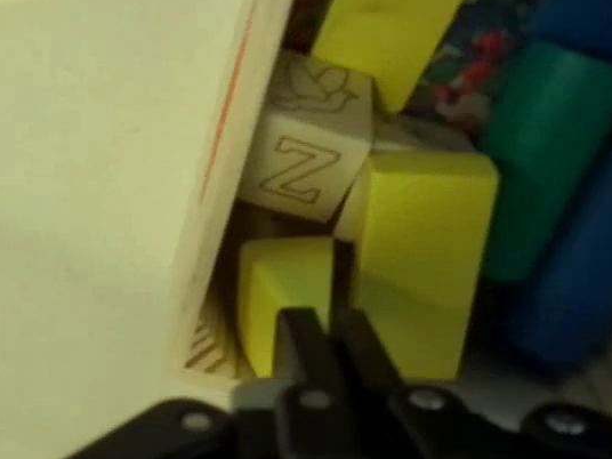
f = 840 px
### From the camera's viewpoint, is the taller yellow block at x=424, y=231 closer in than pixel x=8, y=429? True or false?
True

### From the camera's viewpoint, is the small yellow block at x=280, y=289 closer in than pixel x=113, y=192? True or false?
True

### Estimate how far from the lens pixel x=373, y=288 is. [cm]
20.1

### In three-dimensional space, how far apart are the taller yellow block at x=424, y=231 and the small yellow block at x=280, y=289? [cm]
3.6

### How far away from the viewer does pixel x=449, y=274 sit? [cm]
20.5

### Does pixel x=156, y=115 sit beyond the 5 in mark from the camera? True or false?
True

